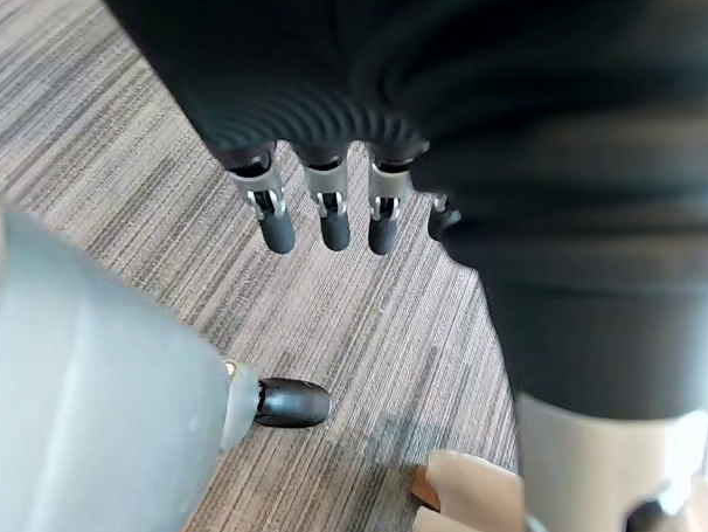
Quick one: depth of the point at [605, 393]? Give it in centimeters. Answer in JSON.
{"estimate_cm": 6.3}
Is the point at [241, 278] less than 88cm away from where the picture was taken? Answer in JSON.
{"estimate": true}
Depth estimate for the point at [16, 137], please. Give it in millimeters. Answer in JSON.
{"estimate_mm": 547}
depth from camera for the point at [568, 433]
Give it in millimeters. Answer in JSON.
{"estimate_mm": 69}
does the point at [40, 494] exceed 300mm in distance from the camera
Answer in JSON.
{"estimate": false}
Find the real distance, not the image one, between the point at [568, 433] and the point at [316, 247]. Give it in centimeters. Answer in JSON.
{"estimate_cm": 57.2}
